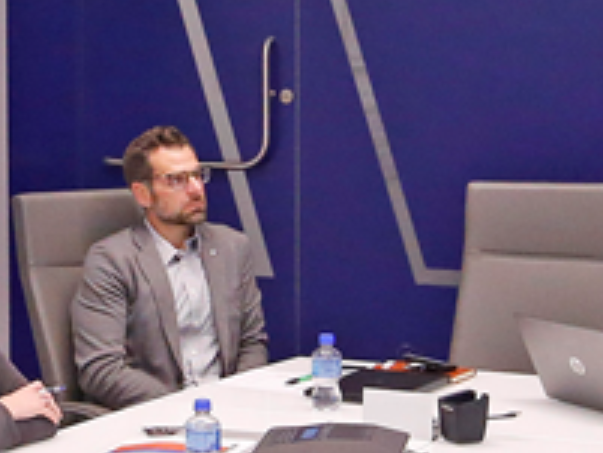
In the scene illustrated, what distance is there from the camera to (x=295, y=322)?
6556mm

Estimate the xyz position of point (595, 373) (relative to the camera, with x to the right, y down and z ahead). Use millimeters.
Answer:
(572, 289, 3851)

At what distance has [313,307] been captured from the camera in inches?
257

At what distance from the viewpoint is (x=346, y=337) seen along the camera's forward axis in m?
6.51

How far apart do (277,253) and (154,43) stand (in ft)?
2.79

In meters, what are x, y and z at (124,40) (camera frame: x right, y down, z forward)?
(-0.63, -0.66, 6.63)

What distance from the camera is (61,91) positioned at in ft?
21.7

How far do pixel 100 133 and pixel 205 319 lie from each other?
2.05 m

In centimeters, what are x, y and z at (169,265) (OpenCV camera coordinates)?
(-34, 10, 475)

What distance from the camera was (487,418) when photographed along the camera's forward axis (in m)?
3.66

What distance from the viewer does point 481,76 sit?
6211mm

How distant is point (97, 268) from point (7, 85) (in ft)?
6.14

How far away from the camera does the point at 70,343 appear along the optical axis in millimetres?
4721

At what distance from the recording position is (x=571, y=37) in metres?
6.09

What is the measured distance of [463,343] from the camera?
4.93m
